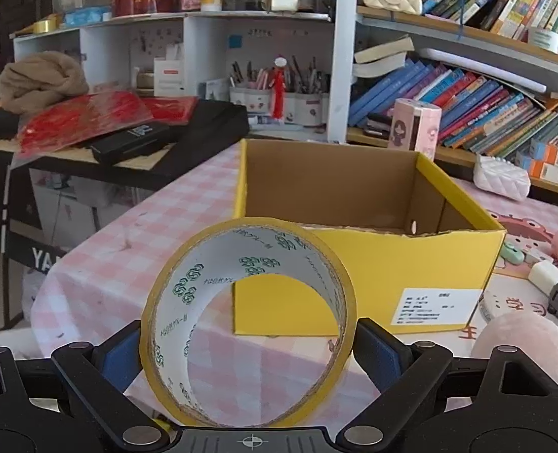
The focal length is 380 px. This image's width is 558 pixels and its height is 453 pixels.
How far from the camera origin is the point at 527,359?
3.18 inches

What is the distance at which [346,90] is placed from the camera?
0.781 metres

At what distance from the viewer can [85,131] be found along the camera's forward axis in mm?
761

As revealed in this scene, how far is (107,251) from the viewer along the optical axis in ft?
1.425

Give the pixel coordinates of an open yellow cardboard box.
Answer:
(359, 304)

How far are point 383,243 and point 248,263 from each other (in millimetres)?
156

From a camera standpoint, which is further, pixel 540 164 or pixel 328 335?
pixel 540 164

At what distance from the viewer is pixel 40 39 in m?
1.058

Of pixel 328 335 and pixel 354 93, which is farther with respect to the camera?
pixel 354 93

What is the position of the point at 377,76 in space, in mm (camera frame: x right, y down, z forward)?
(225, -337, 783)

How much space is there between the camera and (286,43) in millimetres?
1039

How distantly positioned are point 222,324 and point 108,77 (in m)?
1.126

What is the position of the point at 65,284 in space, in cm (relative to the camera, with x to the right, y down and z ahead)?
(-25.4, 6.9, 39.6)

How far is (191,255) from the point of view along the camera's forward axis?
0.144 meters

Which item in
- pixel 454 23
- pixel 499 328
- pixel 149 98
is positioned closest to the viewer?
pixel 499 328

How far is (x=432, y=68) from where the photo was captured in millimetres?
771

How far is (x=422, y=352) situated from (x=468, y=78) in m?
0.857

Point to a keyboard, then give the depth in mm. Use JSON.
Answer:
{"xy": [84, 150], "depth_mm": 723}

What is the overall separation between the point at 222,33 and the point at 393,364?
1160 millimetres
